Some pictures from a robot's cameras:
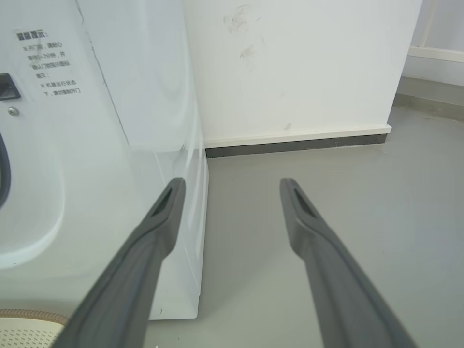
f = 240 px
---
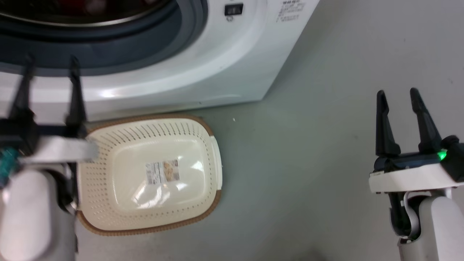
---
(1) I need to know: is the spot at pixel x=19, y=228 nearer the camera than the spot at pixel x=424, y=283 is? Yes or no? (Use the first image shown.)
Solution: Yes.
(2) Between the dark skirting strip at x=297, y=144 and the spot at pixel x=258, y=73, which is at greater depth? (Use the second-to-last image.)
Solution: The dark skirting strip at x=297, y=144.
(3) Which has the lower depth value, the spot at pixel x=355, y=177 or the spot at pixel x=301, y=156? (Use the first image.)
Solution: The spot at pixel x=355, y=177.
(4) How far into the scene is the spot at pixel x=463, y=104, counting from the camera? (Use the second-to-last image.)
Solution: ~102.9cm.
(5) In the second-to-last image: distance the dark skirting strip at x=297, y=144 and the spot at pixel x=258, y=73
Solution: ~31.6cm.
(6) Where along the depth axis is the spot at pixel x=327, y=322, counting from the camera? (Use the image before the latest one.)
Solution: ~6.6cm.
